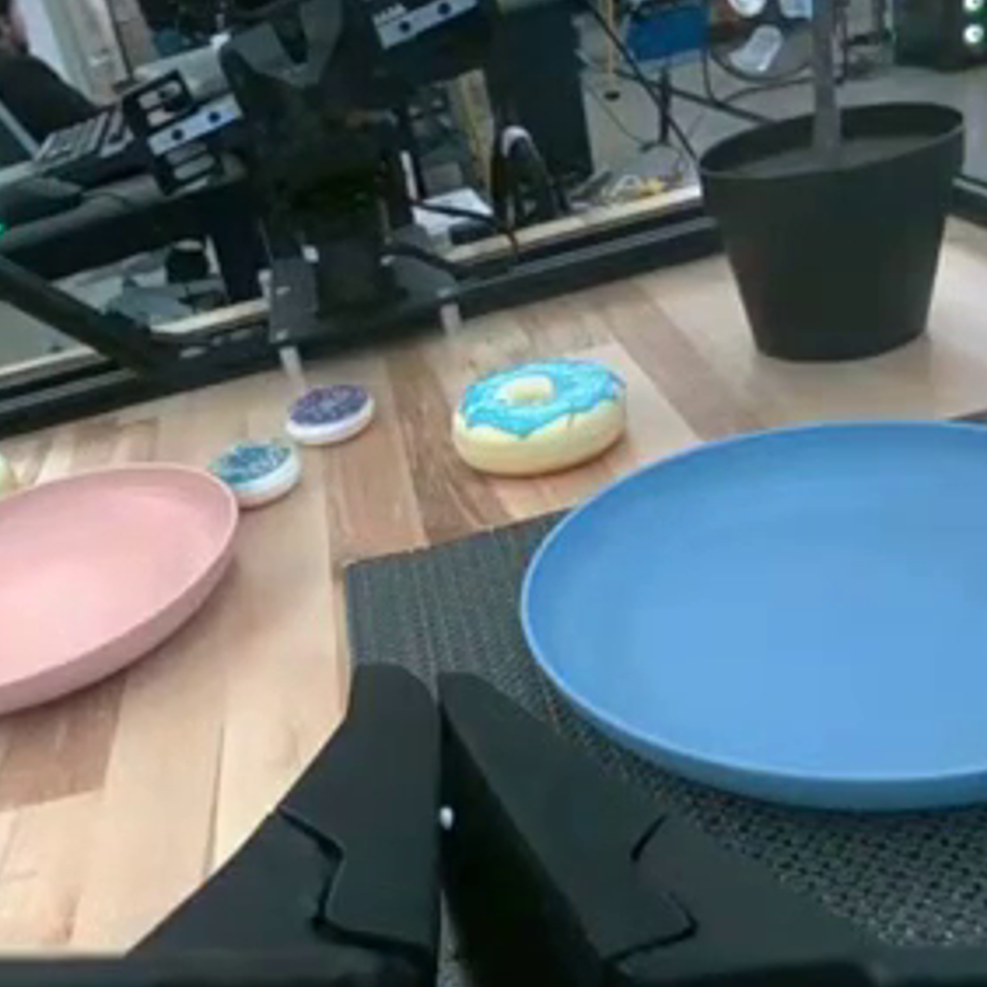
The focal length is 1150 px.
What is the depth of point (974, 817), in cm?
29.3
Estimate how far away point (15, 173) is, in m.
1.244
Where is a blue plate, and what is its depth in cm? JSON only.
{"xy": [866, 614], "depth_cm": 36.1}
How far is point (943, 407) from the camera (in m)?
0.482
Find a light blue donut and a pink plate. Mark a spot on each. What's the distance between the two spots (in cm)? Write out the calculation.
Light blue donut: pixel (586, 386), depth ~ 52.8 cm
Pink plate: pixel (50, 586), depth ~ 53.9 cm
Gap across the image ~ 26.7 cm
Depth gap = 53.9 - 52.8 = 1.1 cm
Distance = sqrt(gap across the image**2 + depth gap**2) = sqrt(26.7**2 + 1.1**2) = 26.7 cm
